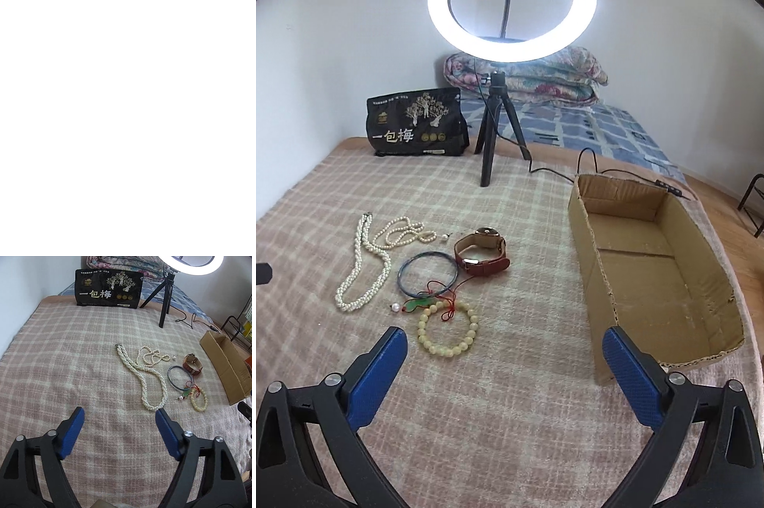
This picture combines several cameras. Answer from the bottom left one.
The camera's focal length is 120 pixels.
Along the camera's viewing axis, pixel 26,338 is 9.2 inches out.
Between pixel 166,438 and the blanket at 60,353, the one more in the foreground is pixel 166,438.
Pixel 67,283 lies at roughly 19.2 inches from the camera.
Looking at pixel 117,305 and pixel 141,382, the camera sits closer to pixel 141,382.
